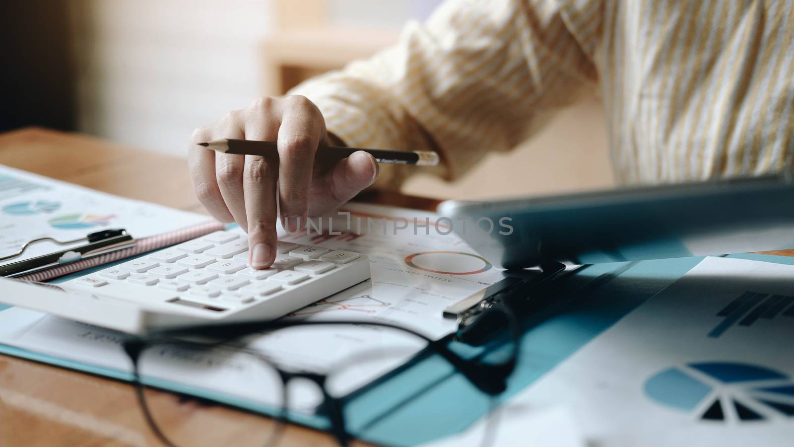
> Depth of the pencil at x=325, y=153 from the viewer? No need to be exact. Use a full sentence.
Along the camera's viewing axis, the pencil at x=325, y=153 is 60 cm out.
